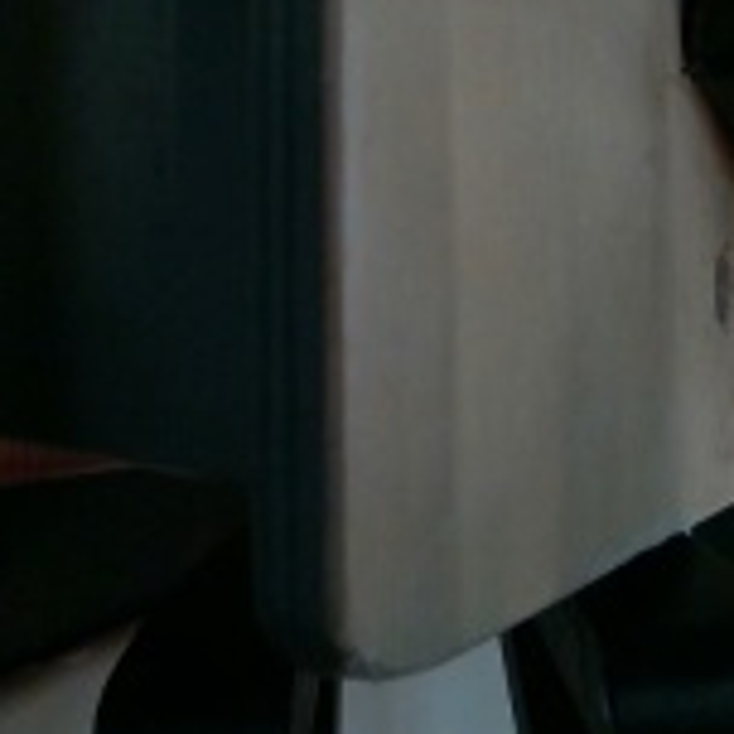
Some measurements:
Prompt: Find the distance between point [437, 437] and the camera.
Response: approximately 6 centimeters

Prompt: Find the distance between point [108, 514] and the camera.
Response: approximately 16 centimeters

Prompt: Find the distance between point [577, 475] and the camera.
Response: approximately 8 centimeters

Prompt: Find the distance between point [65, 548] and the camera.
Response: approximately 15 centimeters

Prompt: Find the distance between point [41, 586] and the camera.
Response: approximately 15 centimeters

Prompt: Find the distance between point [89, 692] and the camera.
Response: approximately 15 centimeters

